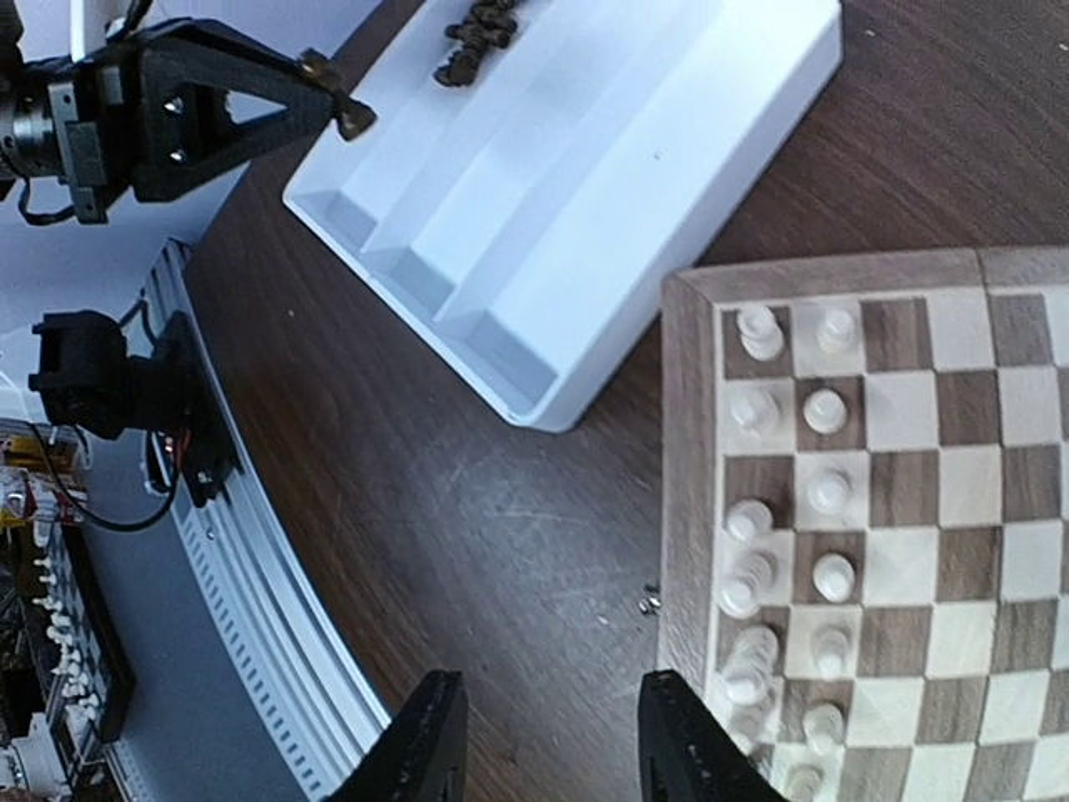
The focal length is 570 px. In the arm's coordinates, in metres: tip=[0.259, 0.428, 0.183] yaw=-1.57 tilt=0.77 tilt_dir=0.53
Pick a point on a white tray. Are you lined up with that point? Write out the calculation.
White tray: pixel (518, 209)
Going straight down, the gripper lands at: (706, 598)
Error right in the image ≈ -0.078 m
Error up in the image ≈ 0.191 m
Image right, in the arm's axes = (cos(yaw), sin(yaw)) = (cos(-1.57), sin(-1.57)) = (0.001, -1.000)
Image up, in the arm's axes = (-sin(yaw), cos(yaw)) = (1.000, 0.001)
Move = error right · image right + error up · image up = -0.078 · (0.001, -1.000) + 0.191 · (1.000, 0.001) = (0.191, 0.078) m
Goal = tip + move = (0.259, 0.428) + (0.191, 0.078) = (0.450, 0.506) m
Length of the move = √(0.191² + 0.078²) = 0.206 m
Lined up (within 0.02 m)? 0.206 ≥ 0.02, so no
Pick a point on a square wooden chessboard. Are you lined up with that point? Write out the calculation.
Square wooden chessboard: pixel (947, 451)
Going straight down, the gripper lands at: (706, 598)
Error right in the image ≈ 0.104 m
Error up in the image ≈ 0.049 m
Image right, in the arm's axes = (cos(yaw), sin(yaw)) = (cos(-1.57), sin(-1.57)) = (0.001, -1.000)
Image up, in the arm's axes = (-sin(yaw), cos(yaw)) = (1.000, 0.001)
Move = error right · image right + error up · image up = 0.104 · (0.001, -1.000) + 0.049 · (1.000, 0.001) = (0.049, -0.104) m
Goal = tip + move = (0.259, 0.428) + (0.049, -0.104) = (0.308, 0.324) m
Length of the move = √(0.049² + (-0.104)²) = 0.115 m
Lined up (within 0.02 m)? 0.115 ≥ 0.02, so no
